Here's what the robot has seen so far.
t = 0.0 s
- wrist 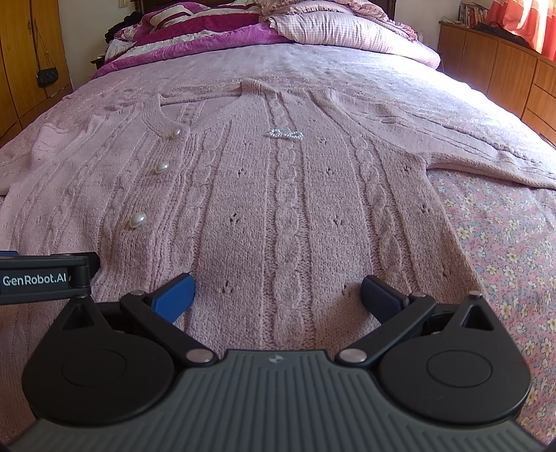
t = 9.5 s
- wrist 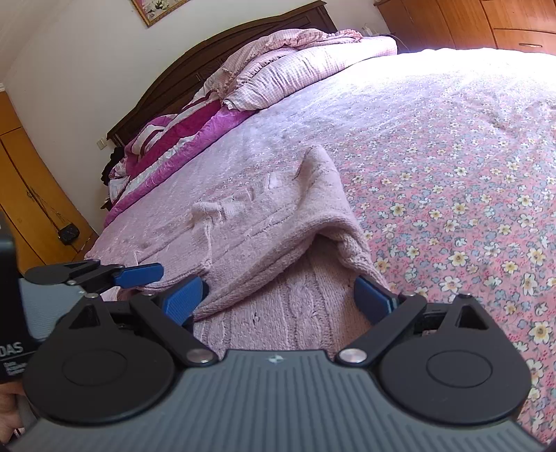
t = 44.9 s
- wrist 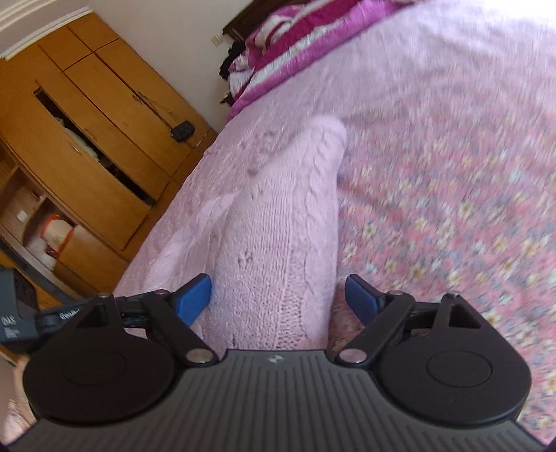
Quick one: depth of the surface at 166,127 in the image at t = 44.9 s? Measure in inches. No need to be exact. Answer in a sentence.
In camera coordinates, the surface at 166,127 in the image at t = 44.9 s has a depth of 89 in.

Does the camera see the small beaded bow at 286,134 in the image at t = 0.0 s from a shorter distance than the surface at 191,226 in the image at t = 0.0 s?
No

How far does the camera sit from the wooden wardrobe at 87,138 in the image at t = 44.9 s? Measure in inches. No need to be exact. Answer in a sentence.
The camera is separated from the wooden wardrobe at 87,138 in the image at t = 44.9 s by 63 in.

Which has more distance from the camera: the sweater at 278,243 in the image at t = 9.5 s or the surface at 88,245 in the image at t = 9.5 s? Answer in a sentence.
Between the sweater at 278,243 in the image at t = 9.5 s and the surface at 88,245 in the image at t = 9.5 s, the one that lies farther from the camera is the surface at 88,245 in the image at t = 9.5 s.

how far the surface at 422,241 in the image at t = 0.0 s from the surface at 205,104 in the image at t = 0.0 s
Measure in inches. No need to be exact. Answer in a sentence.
From the surface at 422,241 in the image at t = 0.0 s to the surface at 205,104 in the image at t = 0.0 s it is 13 in.

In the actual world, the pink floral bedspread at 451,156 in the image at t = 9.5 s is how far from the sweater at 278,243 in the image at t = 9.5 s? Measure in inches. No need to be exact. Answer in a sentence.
Going straight from the pink floral bedspread at 451,156 in the image at t = 9.5 s to the sweater at 278,243 in the image at t = 9.5 s covers 7 in.

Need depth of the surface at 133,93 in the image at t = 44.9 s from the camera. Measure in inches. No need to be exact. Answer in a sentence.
From the look of it, the surface at 133,93 in the image at t = 44.9 s is 80 in from the camera.

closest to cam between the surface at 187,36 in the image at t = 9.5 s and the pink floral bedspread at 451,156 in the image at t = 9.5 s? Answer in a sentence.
Depth-wise, of the surface at 187,36 in the image at t = 9.5 s and the pink floral bedspread at 451,156 in the image at t = 9.5 s, the nearer is the pink floral bedspread at 451,156 in the image at t = 9.5 s.

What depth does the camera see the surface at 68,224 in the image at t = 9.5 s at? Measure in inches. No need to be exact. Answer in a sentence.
The camera is separated from the surface at 68,224 in the image at t = 9.5 s by 80 in.

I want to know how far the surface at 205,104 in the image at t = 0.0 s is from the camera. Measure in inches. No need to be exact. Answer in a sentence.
Along the camera's viewing axis, the surface at 205,104 in the image at t = 0.0 s is 14 in out.

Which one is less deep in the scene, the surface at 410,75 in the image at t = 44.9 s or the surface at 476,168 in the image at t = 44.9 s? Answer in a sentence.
Comparing the surface at 410,75 in the image at t = 44.9 s with the surface at 476,168 in the image at t = 44.9 s, the nearer to the camera is the surface at 476,168 in the image at t = 44.9 s.

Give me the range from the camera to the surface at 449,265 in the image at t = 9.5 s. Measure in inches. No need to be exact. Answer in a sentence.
Seen from the camera, the surface at 449,265 in the image at t = 9.5 s lies at a depth of 5 in.

